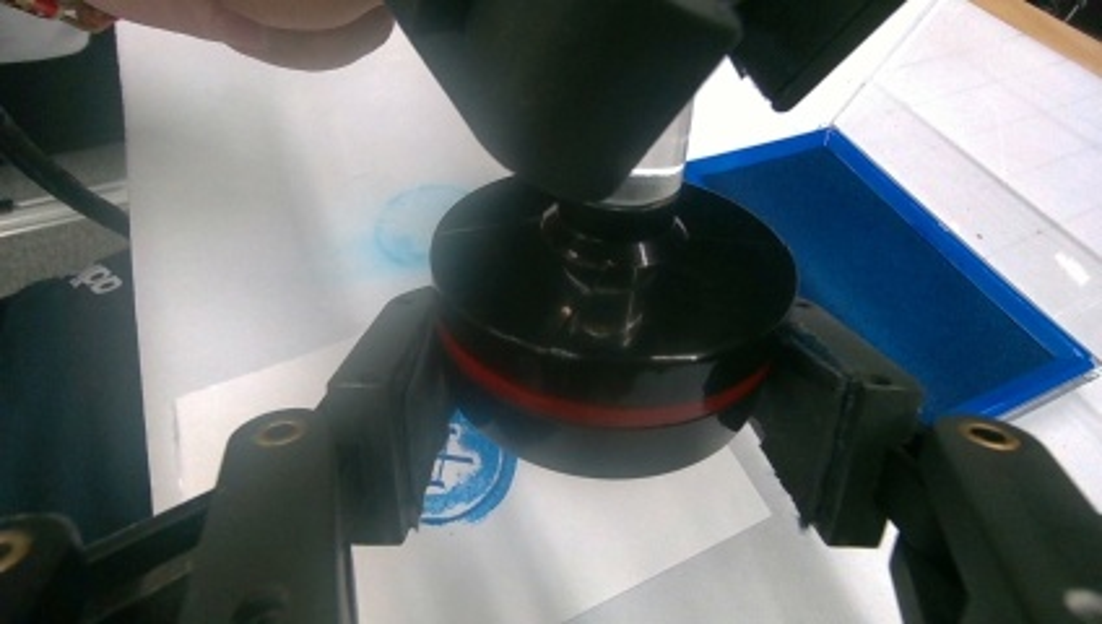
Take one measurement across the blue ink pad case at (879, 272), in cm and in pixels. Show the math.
Physical size ≈ 13.1 cm
Endpoints: (743, 152), (1027, 403)
Size in the image = √((1027 − 743)² + (403 − 152)²) = 379 px
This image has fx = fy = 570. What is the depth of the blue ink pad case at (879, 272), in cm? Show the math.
Depth = focal length × physical size ÷ size in the image = 570 × 13.1 ÷ 379 = 19.7 cm
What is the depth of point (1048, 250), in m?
0.236
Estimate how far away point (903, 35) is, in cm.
34.1
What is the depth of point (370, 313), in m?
0.193
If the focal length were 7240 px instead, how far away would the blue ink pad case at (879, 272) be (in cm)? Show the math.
Depth = focal length × physical size ÷ size in the image = 7240 × 13.1 ÷ 379 = 250.2 cm
